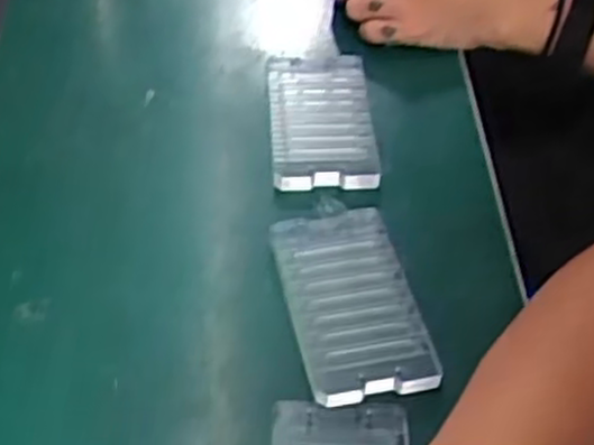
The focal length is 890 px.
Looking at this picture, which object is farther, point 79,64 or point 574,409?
point 79,64

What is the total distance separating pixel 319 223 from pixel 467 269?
94mm

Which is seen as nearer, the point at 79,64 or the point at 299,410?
the point at 299,410

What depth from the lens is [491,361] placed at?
1.433 feet

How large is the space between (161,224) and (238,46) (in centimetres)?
18.3

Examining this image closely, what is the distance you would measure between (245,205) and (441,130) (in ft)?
0.50

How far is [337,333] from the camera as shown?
488 millimetres

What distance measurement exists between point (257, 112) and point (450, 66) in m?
0.17

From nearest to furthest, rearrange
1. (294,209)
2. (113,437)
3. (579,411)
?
(579,411), (113,437), (294,209)

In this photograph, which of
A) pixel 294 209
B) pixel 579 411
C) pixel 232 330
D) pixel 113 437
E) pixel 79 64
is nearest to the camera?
pixel 579 411

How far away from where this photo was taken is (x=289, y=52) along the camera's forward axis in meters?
0.69

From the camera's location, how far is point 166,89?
634 millimetres

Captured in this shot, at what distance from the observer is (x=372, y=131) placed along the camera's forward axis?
0.60m

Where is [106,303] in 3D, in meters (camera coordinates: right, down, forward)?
(-0.111, 0.047, 0.517)

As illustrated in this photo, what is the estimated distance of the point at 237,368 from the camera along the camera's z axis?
48.5 cm

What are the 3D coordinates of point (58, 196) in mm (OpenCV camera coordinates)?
(-155, -17, 575)

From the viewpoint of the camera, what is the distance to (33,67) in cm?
65.6

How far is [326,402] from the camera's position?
1.533 ft

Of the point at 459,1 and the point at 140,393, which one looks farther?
the point at 459,1

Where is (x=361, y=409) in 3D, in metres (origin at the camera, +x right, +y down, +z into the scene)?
(0.033, 0.097, 0.464)

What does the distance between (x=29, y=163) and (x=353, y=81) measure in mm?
232

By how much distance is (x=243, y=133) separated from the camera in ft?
2.02

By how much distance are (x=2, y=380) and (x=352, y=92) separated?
0.31m
